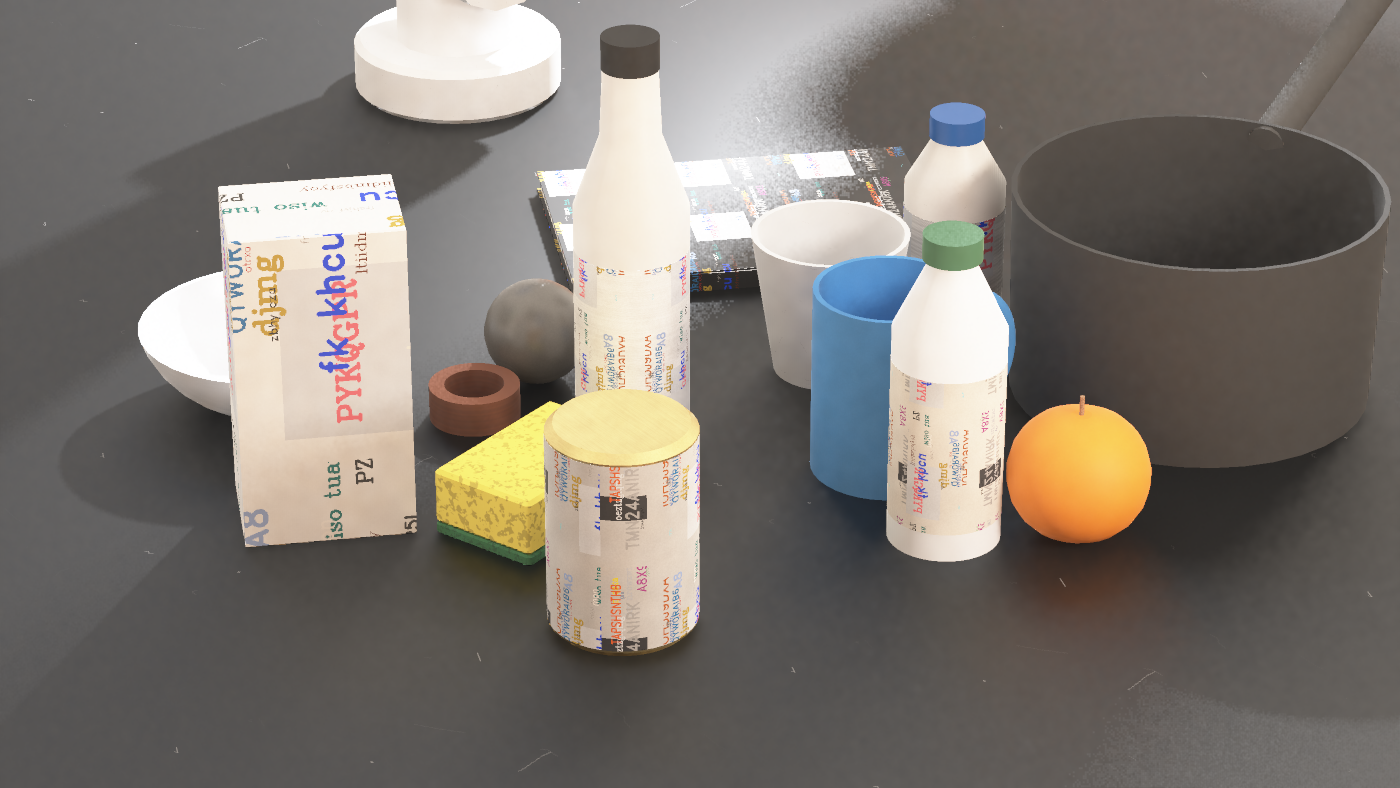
Check whether the distance from the camera to the can at pixel <622, 521> is below 3.4 ft. No
Check whether the distance from the camera to the bottle at pixel <947, 404> is below 10 ft. Yes
Check whether the distance from the camera to point <585, 373> is below 9 ft. Yes
Check whether the distance from the camera to point <672, 303> is below 10 ft. Yes
